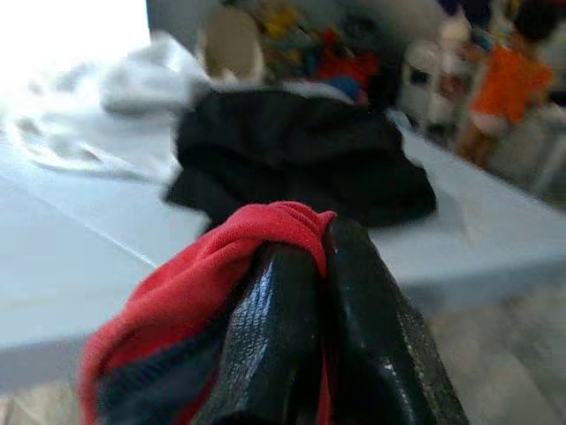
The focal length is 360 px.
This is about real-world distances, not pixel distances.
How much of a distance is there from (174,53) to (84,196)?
0.811 feet

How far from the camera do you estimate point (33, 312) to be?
0.23 m

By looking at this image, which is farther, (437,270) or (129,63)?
(129,63)

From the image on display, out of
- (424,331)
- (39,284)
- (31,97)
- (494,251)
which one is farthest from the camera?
(31,97)

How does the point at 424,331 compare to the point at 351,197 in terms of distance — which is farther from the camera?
the point at 351,197

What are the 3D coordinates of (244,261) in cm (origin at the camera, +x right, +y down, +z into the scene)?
(-0.9, 1.2, 8.1)

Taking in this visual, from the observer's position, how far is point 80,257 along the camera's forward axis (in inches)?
11.20

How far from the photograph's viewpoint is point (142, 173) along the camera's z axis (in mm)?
396

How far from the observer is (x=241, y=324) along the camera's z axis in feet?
0.20

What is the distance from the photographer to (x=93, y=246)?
29.9 cm

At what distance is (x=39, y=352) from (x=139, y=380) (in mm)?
167

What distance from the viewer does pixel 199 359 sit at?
8.5cm

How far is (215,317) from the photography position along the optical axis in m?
0.09

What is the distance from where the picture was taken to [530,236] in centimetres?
38.6

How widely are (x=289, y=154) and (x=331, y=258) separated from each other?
260 mm

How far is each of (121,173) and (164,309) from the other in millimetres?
358

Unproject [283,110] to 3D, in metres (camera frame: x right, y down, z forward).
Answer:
(0.001, -0.101, 0.362)

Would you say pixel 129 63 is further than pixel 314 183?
Yes

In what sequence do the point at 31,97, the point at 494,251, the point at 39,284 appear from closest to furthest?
the point at 39,284 → the point at 494,251 → the point at 31,97

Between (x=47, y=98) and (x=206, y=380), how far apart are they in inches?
18.98

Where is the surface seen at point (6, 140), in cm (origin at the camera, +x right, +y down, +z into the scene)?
(-36.5, -9.2, 47.1)

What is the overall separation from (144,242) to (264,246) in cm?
25.9

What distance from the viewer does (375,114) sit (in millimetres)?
430
